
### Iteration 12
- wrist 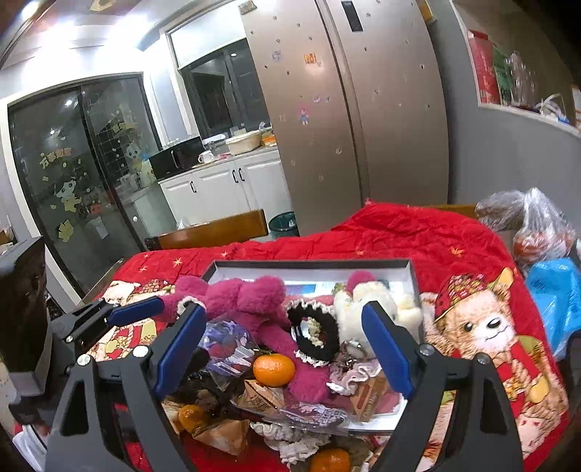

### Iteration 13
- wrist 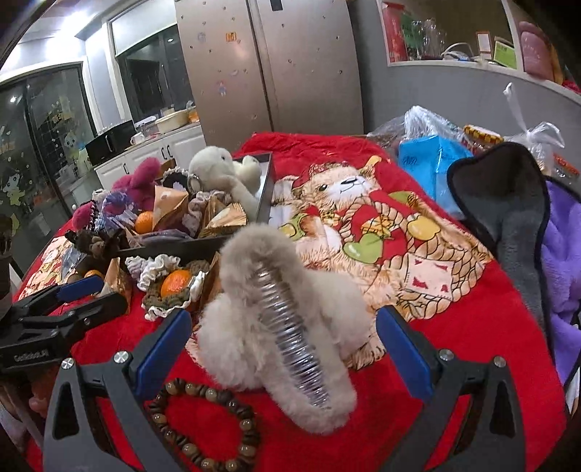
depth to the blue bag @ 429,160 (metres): 0.24
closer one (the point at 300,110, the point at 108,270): point at 108,270
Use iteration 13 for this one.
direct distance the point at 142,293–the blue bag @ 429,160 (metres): 0.38
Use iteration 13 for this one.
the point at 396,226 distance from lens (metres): 0.19
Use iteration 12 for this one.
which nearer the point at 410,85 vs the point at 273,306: point at 273,306
